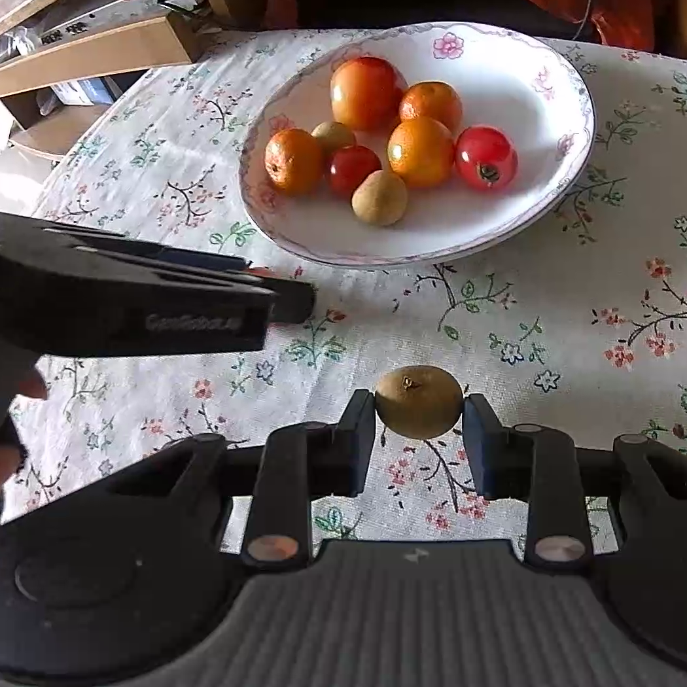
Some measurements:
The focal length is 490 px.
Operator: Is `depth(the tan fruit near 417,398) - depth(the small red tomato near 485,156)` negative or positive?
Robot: Negative
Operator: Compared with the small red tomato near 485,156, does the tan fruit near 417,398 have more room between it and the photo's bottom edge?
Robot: No
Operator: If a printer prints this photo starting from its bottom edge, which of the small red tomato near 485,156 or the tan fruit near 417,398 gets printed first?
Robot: The tan fruit
